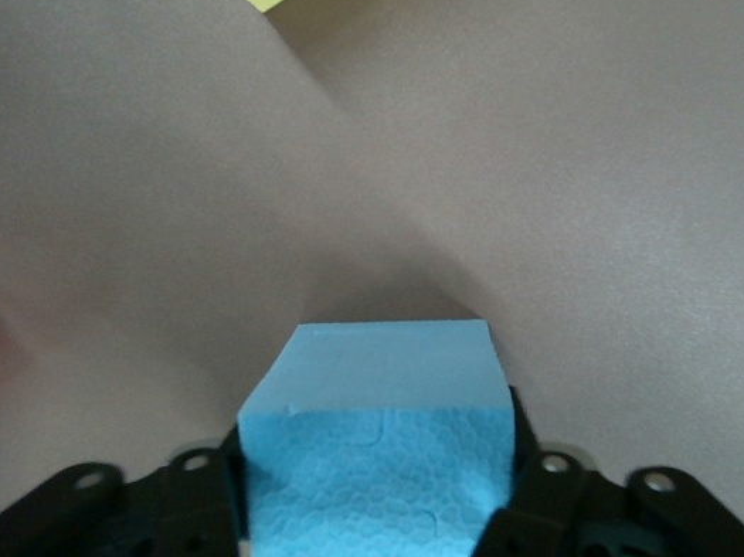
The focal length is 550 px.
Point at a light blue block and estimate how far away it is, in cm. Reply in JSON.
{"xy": [377, 425], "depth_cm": 11.5}
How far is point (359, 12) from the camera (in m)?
0.160
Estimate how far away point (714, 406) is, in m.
0.177
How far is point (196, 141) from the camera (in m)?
0.165
